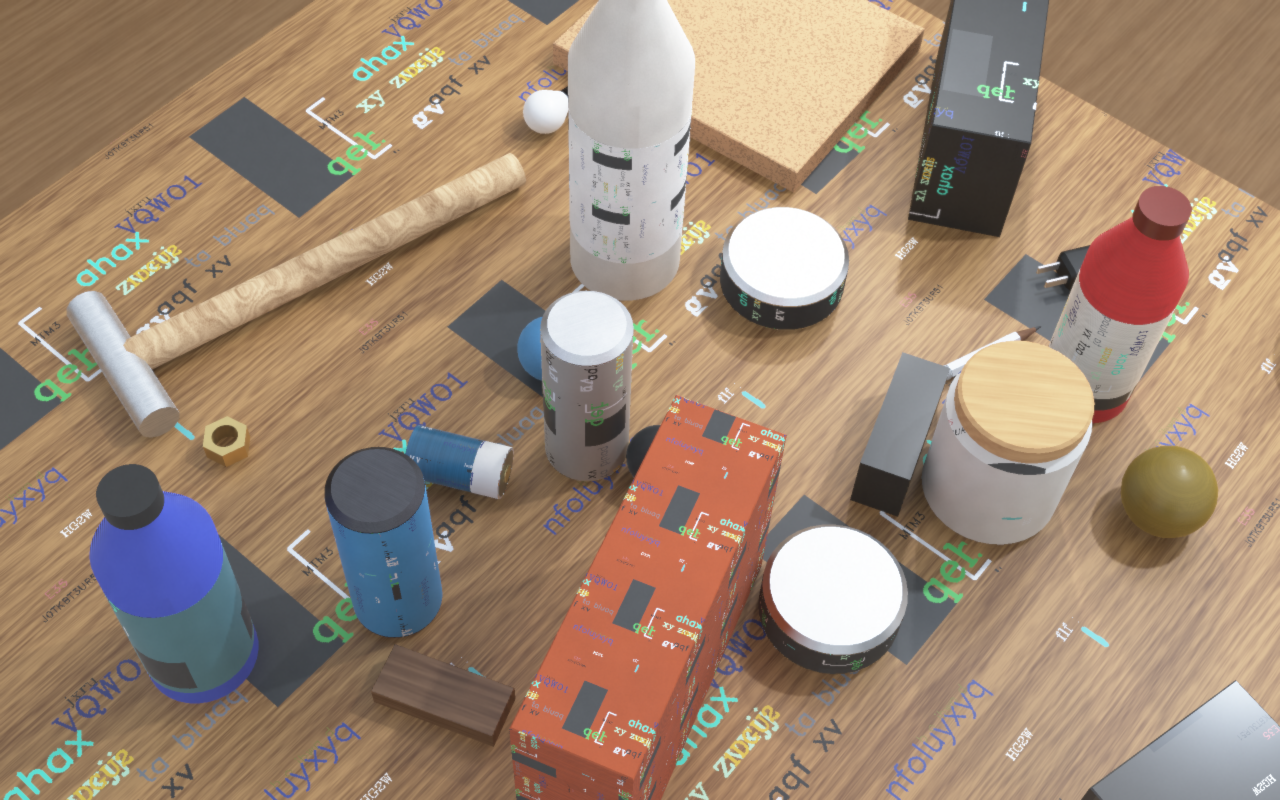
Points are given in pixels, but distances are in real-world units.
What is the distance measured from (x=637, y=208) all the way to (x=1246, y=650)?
17.94 inches

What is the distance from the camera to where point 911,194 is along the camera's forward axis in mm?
1148

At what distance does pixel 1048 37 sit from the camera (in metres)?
2.567

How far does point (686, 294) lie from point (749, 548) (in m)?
0.268

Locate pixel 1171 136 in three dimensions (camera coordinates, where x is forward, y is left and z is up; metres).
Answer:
(2.453, -0.814, 0.404)

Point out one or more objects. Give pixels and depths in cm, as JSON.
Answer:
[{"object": "bottle", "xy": [171, 587], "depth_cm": 81.0}, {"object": "battery", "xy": [461, 461], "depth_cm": 97.6}]

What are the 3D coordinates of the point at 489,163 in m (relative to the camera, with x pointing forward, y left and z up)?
(1.122, 0.105, 0.166)

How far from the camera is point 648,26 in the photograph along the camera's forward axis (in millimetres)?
909

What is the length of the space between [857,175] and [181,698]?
58.7cm

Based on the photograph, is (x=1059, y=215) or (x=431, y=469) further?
(x=1059, y=215)

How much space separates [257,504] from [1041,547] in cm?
48.5

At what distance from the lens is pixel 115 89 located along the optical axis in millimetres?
2445

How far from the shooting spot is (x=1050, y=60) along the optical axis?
8.326 ft

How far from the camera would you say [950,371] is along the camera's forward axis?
3.446ft

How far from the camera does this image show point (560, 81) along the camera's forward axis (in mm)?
1200

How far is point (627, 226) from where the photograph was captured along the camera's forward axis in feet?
3.355

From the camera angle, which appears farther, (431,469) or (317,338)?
(317,338)

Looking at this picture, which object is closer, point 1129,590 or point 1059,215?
point 1129,590
